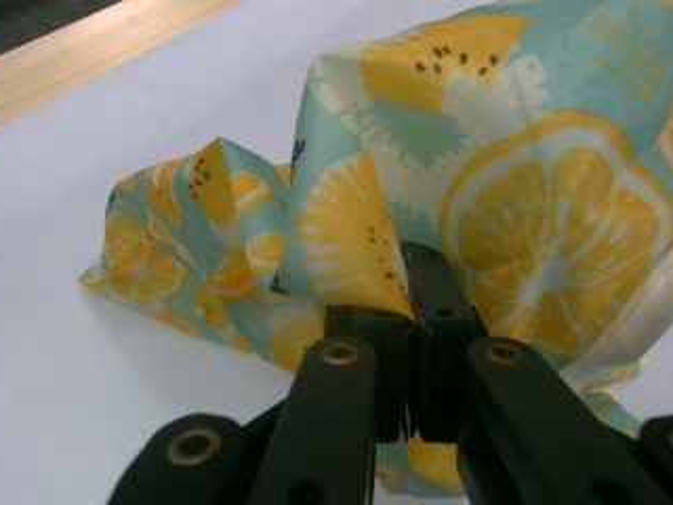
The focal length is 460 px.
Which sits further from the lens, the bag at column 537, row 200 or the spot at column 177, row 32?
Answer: spot at column 177, row 32
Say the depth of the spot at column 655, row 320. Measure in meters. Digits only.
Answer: 0.097
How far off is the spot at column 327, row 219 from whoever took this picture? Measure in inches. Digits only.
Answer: 3.5
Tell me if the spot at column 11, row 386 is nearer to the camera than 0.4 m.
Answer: Yes
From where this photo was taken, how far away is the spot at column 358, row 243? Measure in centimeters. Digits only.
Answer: 9.0
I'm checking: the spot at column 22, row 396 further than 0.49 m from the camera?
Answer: No
